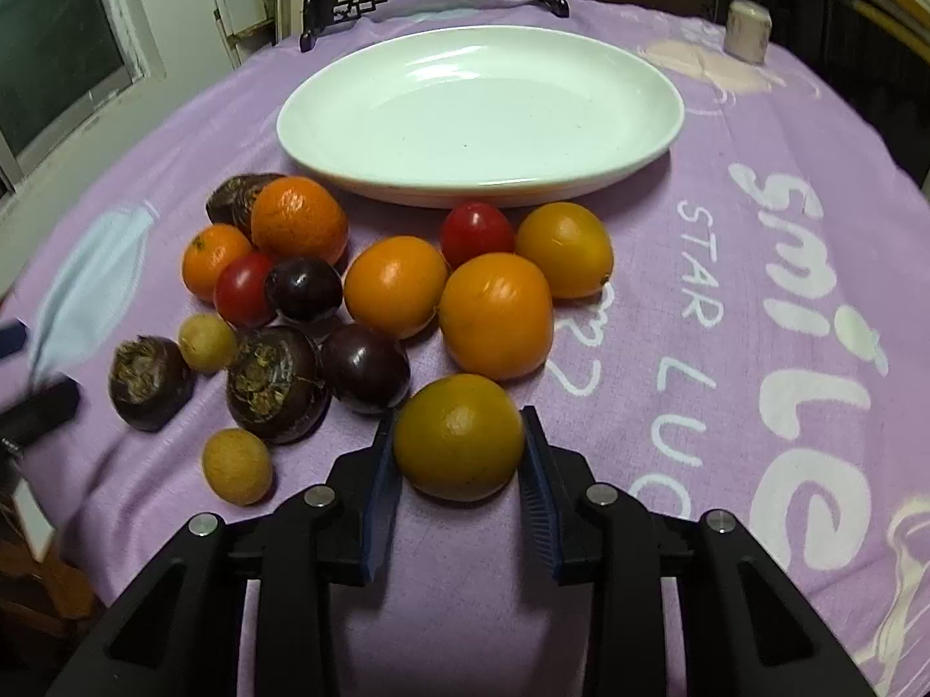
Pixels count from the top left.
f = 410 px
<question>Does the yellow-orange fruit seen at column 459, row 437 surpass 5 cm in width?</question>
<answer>No.</answer>
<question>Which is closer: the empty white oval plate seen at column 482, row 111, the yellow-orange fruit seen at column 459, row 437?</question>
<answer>yellow-orange fruit</answer>
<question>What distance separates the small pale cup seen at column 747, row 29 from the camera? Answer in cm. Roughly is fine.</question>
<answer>33</answer>
